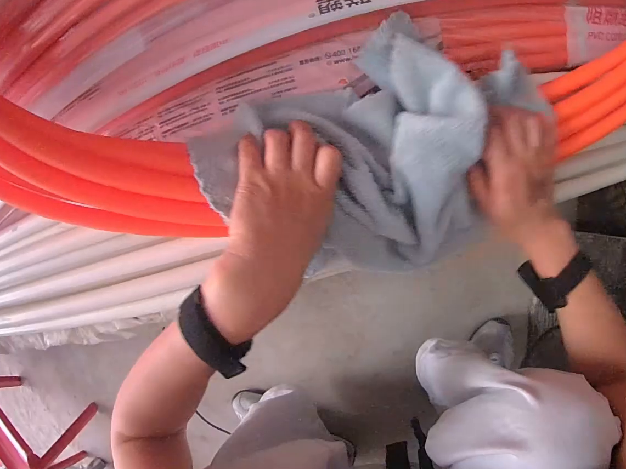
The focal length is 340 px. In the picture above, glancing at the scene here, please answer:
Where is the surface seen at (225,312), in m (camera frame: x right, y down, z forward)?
(-0.060, 0.052, 0.218)

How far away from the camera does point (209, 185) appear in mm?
268

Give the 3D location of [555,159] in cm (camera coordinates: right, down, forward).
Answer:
(23.3, -7.3, 26.3)

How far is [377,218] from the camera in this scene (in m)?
0.277

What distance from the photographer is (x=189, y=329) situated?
0.219 meters

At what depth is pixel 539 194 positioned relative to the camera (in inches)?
10.15

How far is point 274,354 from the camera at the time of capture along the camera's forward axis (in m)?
0.545

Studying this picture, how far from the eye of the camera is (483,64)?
283 mm

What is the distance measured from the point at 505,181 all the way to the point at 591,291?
14.2 centimetres

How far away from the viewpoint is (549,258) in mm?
267

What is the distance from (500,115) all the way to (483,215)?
0.317ft

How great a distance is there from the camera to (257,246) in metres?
0.228

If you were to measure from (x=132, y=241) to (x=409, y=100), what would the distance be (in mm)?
328

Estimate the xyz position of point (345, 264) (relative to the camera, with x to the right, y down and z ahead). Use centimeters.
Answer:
(3.2, 3.0, 33.8)

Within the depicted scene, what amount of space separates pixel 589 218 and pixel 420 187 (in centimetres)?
40.0

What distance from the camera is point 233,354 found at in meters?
0.226

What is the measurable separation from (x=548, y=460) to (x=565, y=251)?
0.202 m
